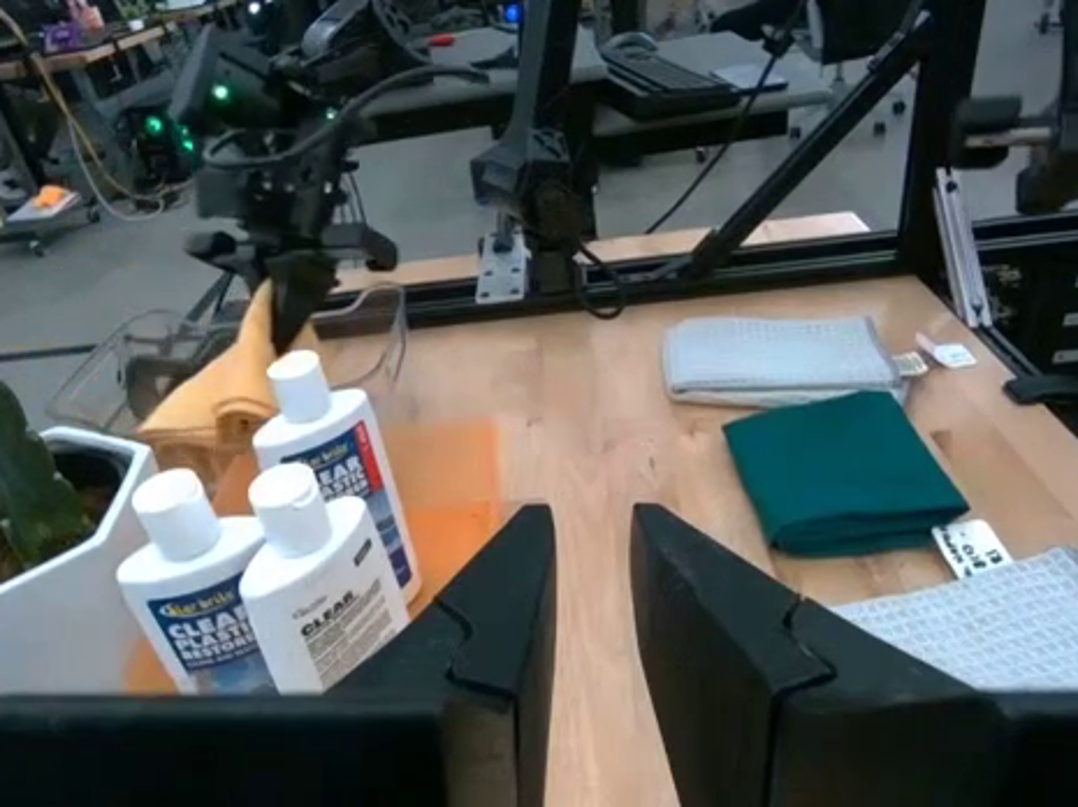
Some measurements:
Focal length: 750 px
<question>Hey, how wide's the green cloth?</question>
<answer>About 11.5 cm.</answer>
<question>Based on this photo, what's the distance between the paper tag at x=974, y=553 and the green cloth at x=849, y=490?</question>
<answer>About 7.5 cm.</answer>
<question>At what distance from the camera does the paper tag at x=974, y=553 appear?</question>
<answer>About 43.4 cm.</answer>
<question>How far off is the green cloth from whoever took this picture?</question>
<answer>About 46.1 cm.</answer>
